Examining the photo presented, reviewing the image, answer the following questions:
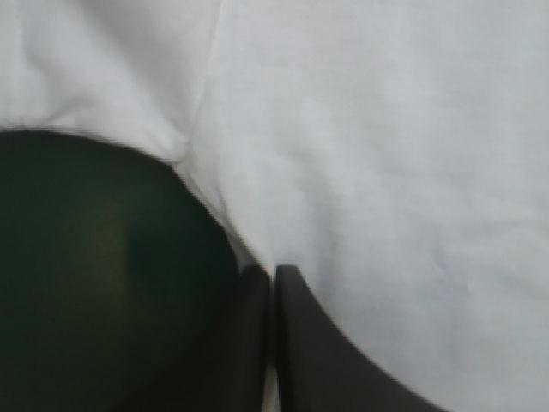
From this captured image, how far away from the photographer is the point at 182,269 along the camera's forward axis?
0.116 m

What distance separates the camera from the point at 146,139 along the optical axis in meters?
0.110

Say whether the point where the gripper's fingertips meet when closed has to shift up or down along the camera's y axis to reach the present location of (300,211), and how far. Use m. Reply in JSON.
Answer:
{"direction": "up", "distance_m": 0.024}

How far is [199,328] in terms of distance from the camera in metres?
0.119

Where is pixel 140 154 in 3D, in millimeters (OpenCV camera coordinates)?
(-35, -8, 113)

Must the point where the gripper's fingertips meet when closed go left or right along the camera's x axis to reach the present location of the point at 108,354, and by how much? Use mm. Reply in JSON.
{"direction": "left", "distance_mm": 47}

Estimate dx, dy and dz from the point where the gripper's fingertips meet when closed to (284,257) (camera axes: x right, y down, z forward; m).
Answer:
(0.002, -0.012, -0.003)

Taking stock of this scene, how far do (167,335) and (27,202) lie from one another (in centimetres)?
5.2

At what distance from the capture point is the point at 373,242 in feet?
0.377

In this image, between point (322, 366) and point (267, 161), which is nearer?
point (322, 366)

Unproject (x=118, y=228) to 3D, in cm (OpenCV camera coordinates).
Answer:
(-4.1, 1.2, 11.5)

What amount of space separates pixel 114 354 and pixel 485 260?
0.344ft

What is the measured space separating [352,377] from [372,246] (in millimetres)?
52

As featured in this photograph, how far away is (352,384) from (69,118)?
0.092 m

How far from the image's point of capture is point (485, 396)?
121mm

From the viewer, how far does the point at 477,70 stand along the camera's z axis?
4.37 inches

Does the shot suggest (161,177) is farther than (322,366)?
Yes

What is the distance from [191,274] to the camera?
11.7 centimetres

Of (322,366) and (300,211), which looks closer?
(322,366)

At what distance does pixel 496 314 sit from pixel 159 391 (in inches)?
3.75

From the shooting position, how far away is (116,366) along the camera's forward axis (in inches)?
4.75

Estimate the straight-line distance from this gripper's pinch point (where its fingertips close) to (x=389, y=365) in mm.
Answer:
37

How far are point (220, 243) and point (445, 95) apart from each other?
0.072 metres

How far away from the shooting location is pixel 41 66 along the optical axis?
0.109m

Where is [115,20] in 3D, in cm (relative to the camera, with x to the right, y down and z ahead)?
(-3.9, -4.2, 10.8)
